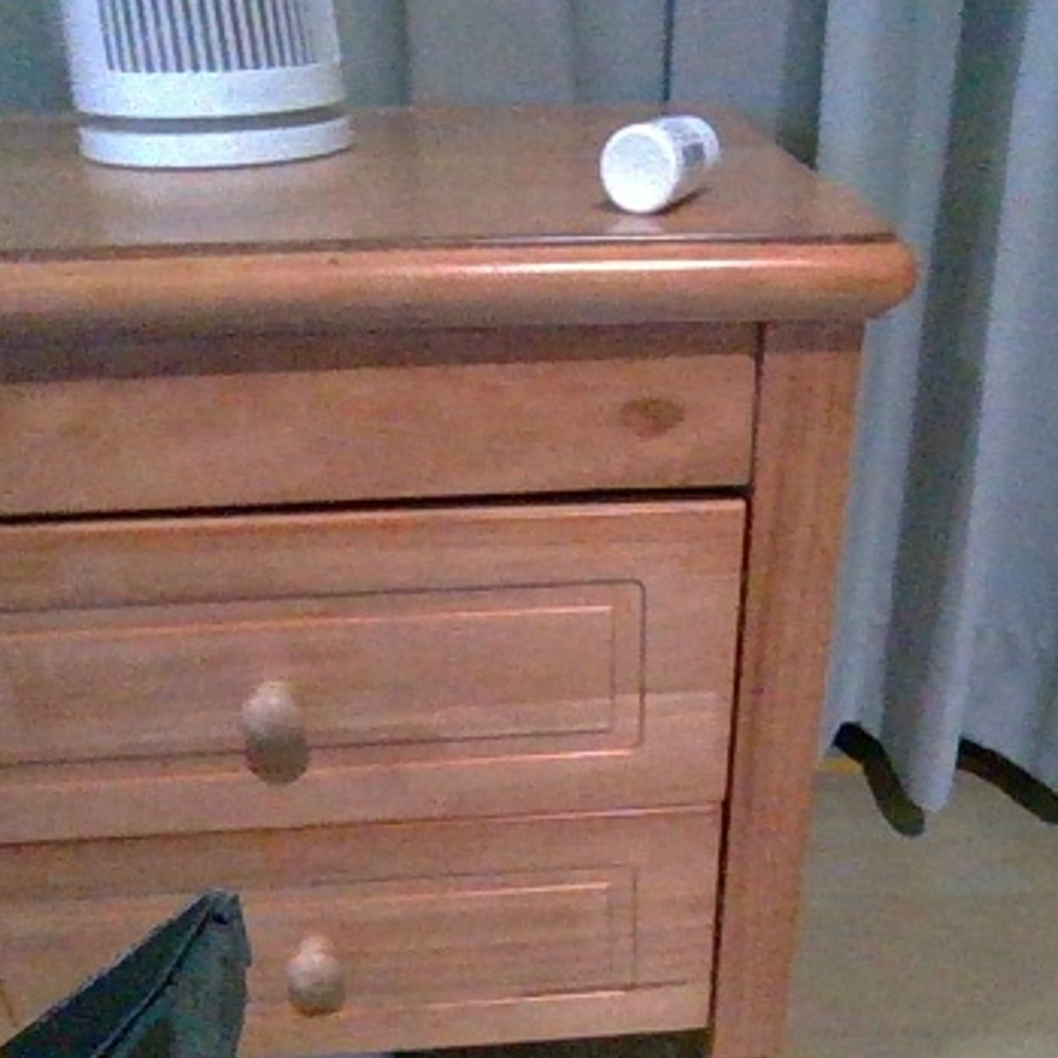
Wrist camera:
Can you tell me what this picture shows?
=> A wooden chest of drawers with a white bottle lying on its side and the base of a white slatted appliance on top, beside a long curtain, with a dark pointed object at the lower left.
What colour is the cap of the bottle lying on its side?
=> The cap is white.
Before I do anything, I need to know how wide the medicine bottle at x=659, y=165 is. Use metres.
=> About 0.030 meters.
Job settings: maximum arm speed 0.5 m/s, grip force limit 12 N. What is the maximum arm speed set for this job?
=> The maximum arm speed is 0.5 m/s.
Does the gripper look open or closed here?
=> Can't tell from this view
